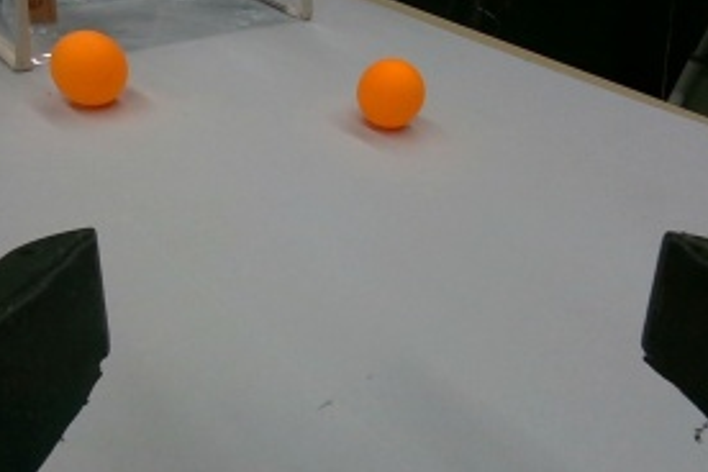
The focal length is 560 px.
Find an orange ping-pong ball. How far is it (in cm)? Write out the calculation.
Pixel: (88, 65)
Opposite edges: (52, 69), (126, 69)
Apparent size = 126 - 52 = 74 px
Actual size ~ 3.7 cm
Depth = focal length * actual size / apparent size = 560 * 3.7 / 74 = 28.0 cm
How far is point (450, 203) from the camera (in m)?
0.281
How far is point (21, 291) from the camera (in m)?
0.064
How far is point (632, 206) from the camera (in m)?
0.303
